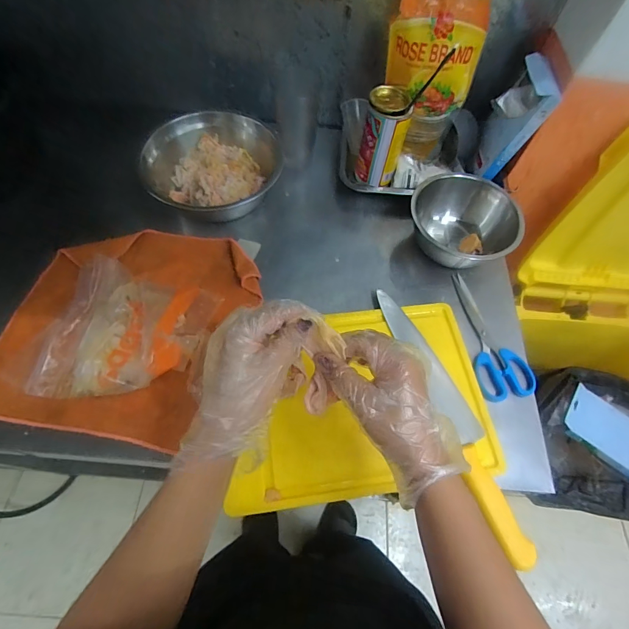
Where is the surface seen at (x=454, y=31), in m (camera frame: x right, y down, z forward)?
(0.201, -0.406, 0.522)

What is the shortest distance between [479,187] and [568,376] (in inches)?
19.83

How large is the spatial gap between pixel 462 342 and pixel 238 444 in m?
0.37

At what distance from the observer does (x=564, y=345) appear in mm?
1027

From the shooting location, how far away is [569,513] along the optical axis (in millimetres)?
1135

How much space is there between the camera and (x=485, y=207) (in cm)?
55.8

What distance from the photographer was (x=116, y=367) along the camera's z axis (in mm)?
443

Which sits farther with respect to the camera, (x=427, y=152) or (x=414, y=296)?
(x=427, y=152)

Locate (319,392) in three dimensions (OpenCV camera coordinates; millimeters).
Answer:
(4, 72, 339)

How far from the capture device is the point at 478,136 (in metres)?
0.66

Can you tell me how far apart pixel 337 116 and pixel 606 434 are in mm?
815

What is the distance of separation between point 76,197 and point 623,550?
1.75 m

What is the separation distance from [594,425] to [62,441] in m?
0.93

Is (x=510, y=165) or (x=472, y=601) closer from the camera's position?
(x=472, y=601)

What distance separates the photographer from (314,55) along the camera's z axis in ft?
2.01

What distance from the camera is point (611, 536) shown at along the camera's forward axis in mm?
1137

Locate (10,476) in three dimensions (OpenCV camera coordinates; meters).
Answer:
(-0.945, 0.504, 1.128)

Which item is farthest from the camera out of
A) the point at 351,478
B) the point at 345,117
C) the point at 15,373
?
the point at 345,117

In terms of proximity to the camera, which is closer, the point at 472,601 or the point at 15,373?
the point at 472,601

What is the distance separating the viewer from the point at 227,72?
66.1cm

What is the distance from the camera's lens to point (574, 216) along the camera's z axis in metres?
0.75

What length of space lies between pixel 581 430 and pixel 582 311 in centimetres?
29.6

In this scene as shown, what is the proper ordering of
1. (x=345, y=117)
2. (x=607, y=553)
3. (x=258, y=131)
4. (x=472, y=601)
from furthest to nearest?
(x=607, y=553)
(x=345, y=117)
(x=258, y=131)
(x=472, y=601)
